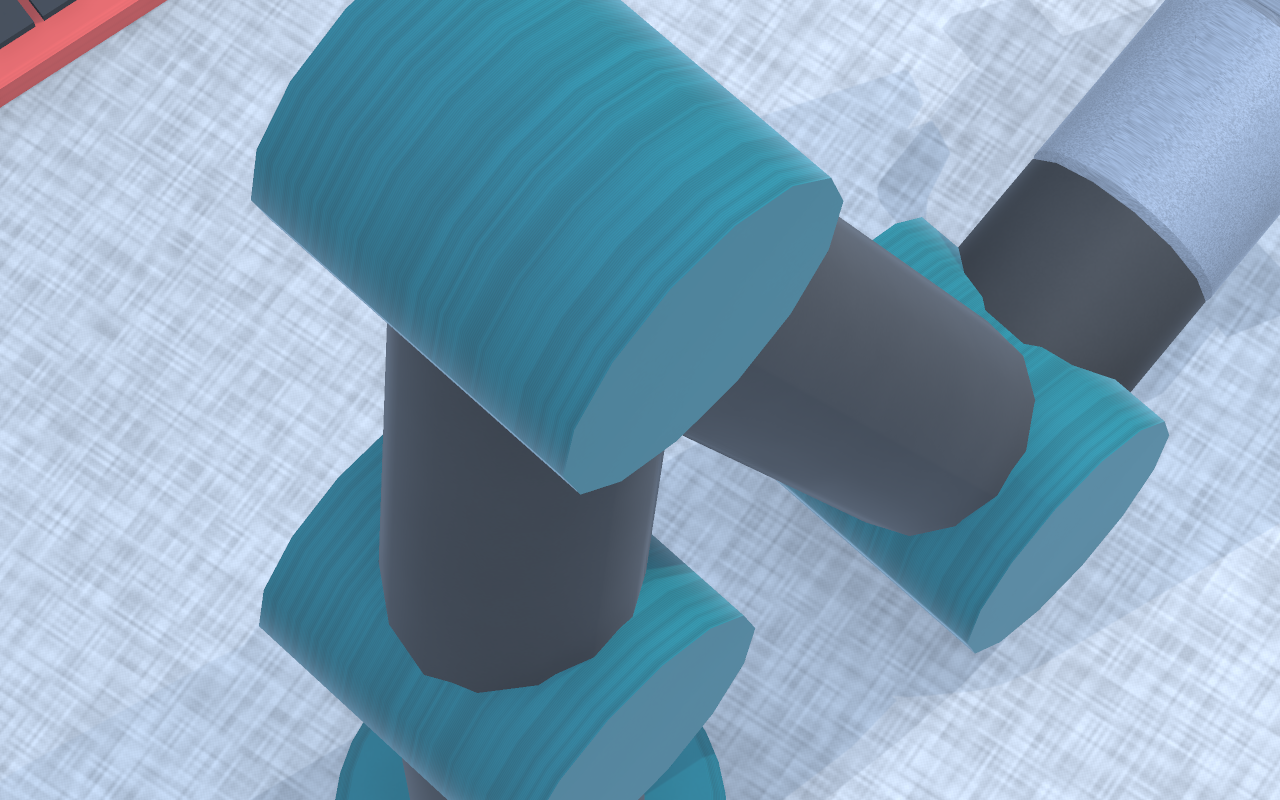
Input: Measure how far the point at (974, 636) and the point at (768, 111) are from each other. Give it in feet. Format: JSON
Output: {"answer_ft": 0.6}
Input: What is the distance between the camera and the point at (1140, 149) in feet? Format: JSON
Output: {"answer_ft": 4.0}
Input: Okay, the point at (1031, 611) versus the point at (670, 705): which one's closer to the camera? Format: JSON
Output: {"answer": "point at (670, 705)"}
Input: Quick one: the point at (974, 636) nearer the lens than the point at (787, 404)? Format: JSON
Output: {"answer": false}
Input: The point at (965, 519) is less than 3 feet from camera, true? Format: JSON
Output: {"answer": false}
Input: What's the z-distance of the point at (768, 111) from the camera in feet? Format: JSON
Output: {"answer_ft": 4.4}
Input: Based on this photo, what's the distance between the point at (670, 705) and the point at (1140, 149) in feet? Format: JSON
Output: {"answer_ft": 0.8}
